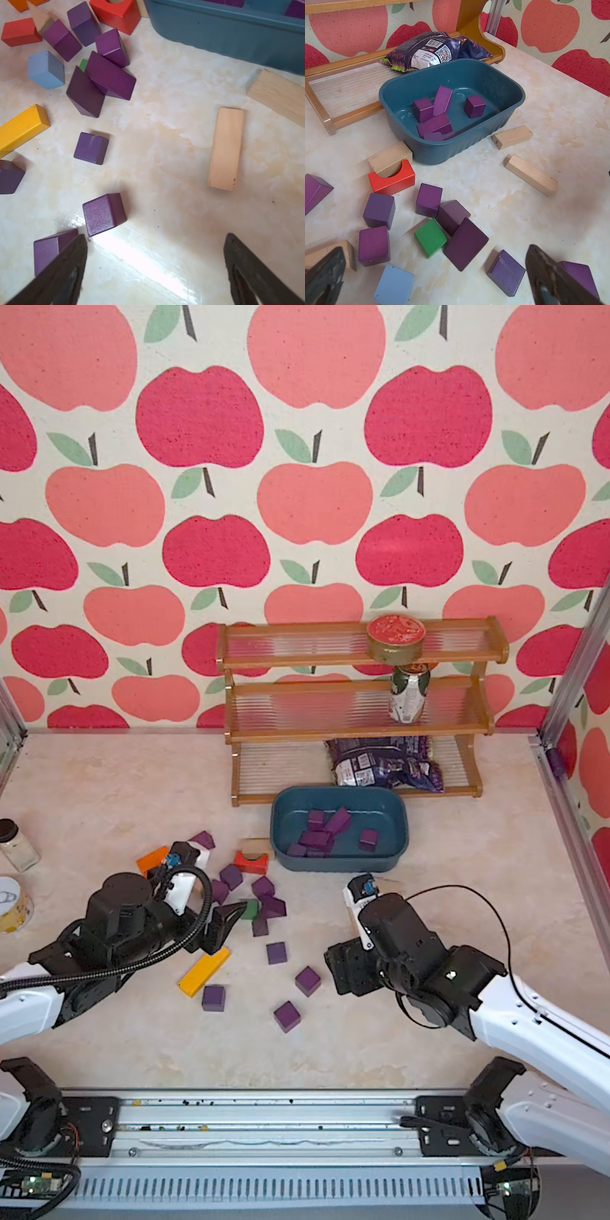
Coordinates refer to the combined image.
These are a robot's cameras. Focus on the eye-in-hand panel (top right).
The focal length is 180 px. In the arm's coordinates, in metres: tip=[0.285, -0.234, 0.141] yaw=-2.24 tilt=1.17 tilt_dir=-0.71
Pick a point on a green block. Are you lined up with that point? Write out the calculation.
Green block: pixel (431, 240)
Spot straight below the gripper: (422, 284)
Gap right in the image ≈ 0.009 m
Gap up in the image ≈ 0.038 m
Image right, in the arm's axes = (cos(yaw), sin(yaw)) = (cos(-2.24), sin(-2.24)) = (-0.620, -0.784)
Image up, in the arm's axes = (-sin(yaw), cos(yaw)) = (0.784, -0.620)
Move = gap right × image right + gap up × image up = 0.009 × (-0.620, -0.784) + 0.038 × (0.784, -0.620) = (0.024, -0.031) m
Goal = tip + move = (0.285, -0.234) + (0.024, -0.031) = (0.309, -0.265) m
Length of the move = √(0.024² + (-0.031)²) = 0.039 m
Lined up (within 0.02 m)? 0.039 ≥ 0.02, so no
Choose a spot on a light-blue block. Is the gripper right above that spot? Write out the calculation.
Light-blue block: pixel (393, 287)
Spot straight below the gripper: (422, 284)
Gap right in the image ≈ -0.028 m
Gap up in the image ≈ -0.005 m
Image right, in the arm's axes = (cos(yaw), sin(yaw)) = (cos(-2.24), sin(-2.24)) = (-0.620, -0.784)
Image up, in the arm's axes = (-sin(yaw), cos(yaw)) = (0.784, -0.620)
Move = gap right × image right + gap up × image up = -0.028 × (-0.620, -0.784) + (-0.005) × (0.784, -0.620) = (0.013, 0.025) m
Goal = tip + move = (0.285, -0.234) + (0.013, 0.025) = (0.298, -0.209) m
Length of the move = √(0.013² + 0.025²) = 0.028 m
Lined up (within 0.02 m)? 0.028 ≥ 0.02, so no
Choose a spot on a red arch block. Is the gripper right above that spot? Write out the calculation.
Red arch block: pixel (392, 180)
Spot straight below the gripper: (422, 284)
Gap right in the image ≈ -0.044 m
Gap up in the image ≈ 0.104 m
Image right, in the arm's axes = (cos(yaw), sin(yaw)) = (cos(-2.24), sin(-2.24)) = (-0.620, -0.784)
Image up, in the arm's axes = (-sin(yaw), cos(yaw)) = (0.784, -0.620)
Move = gap right × image right + gap up × image up = -0.044 × (-0.620, -0.784) + 0.104 × (0.784, -0.620) = (0.109, -0.030) m
Goal = tip + move = (0.285, -0.234) + (0.109, -0.030) = (0.394, -0.264) m
Length of the move = √(0.109² + (-0.030)²) = 0.113 m
Lined up (within 0.02 m)? 0.113 ≥ 0.02, so no
